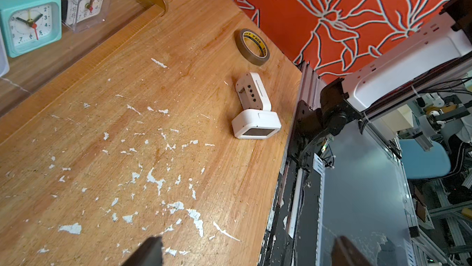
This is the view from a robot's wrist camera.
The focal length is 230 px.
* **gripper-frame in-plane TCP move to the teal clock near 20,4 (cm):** 21.7 to the left and 7.4 up
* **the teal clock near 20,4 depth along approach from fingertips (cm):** 18.5
